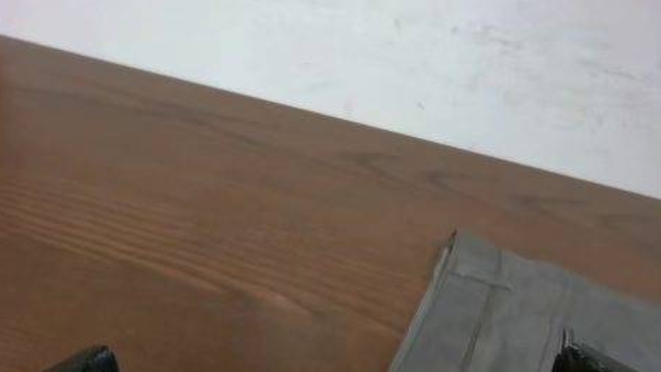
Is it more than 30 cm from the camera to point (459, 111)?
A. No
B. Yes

B

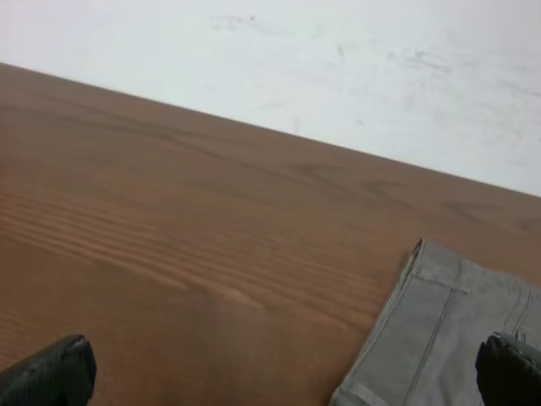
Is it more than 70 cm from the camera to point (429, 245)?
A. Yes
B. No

B

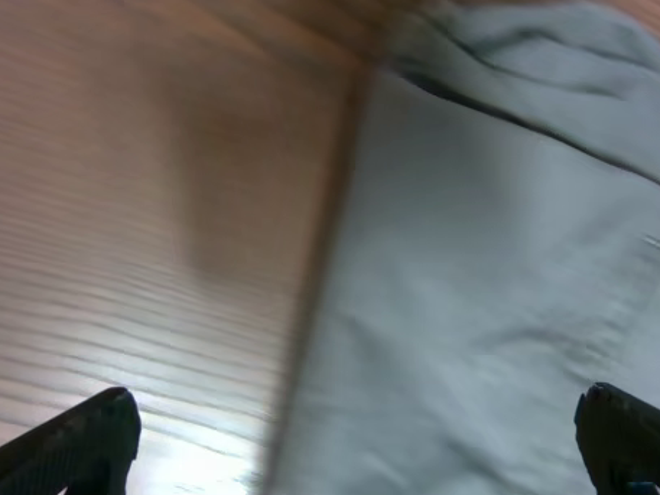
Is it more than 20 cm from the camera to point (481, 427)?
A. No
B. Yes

B

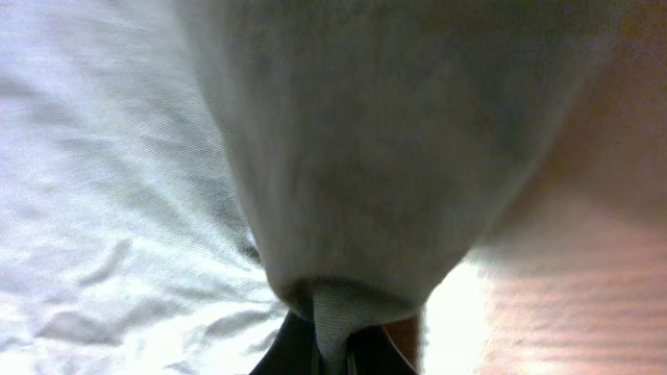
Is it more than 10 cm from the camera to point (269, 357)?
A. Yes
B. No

B

